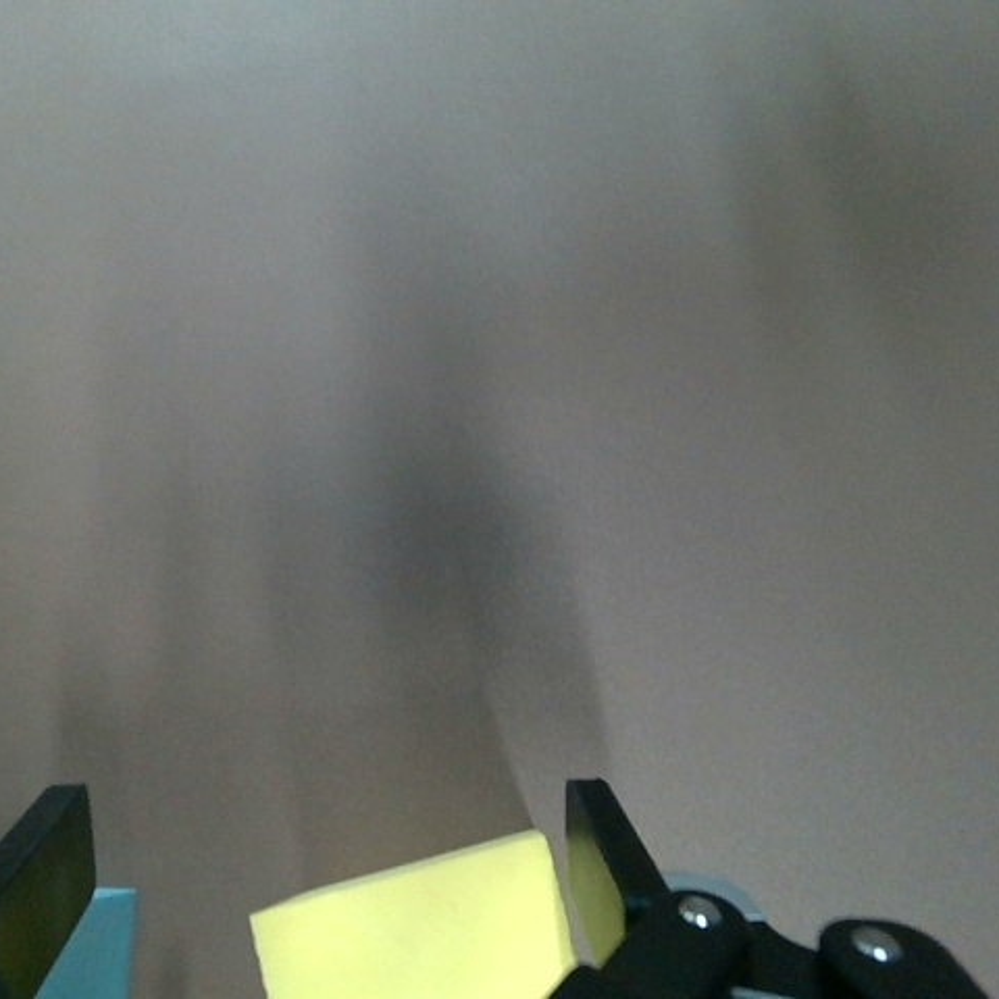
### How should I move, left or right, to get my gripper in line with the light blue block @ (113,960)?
That's left.

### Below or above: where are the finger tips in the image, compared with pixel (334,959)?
In the image, the finger tips are above pixel (334,959).

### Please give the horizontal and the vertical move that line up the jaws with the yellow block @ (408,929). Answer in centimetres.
Go 1.6 cm to the right and 2.9 cm down.

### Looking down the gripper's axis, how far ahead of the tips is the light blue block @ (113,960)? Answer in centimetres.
Roughly 4.4 cm.

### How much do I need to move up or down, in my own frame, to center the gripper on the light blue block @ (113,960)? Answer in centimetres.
Looks like 6.9 cm down.

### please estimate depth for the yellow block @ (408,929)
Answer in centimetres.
16.6 cm, roughly.

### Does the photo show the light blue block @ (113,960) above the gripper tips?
No.

